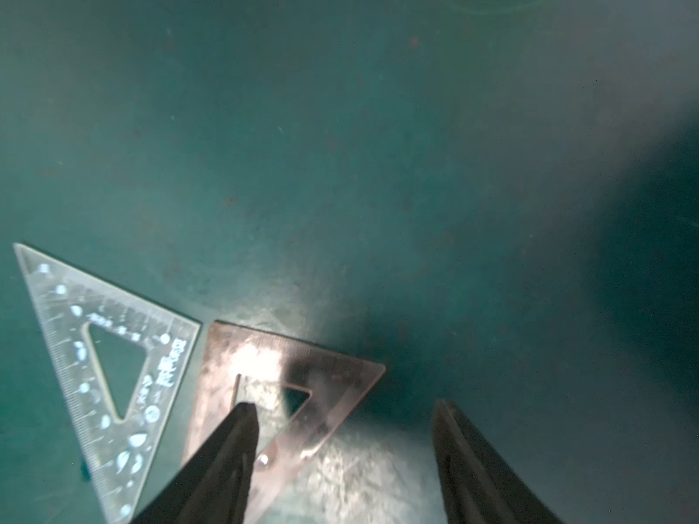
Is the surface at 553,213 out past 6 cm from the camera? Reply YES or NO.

YES.

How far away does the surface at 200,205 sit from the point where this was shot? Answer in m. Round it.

Approx. 0.12 m.

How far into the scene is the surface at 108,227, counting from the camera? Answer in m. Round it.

Approx. 0.13 m.

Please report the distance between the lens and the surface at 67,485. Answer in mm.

Approx. 122 mm.

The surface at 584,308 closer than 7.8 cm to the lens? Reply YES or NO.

NO.

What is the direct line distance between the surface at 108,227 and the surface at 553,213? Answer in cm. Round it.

Approx. 19 cm.

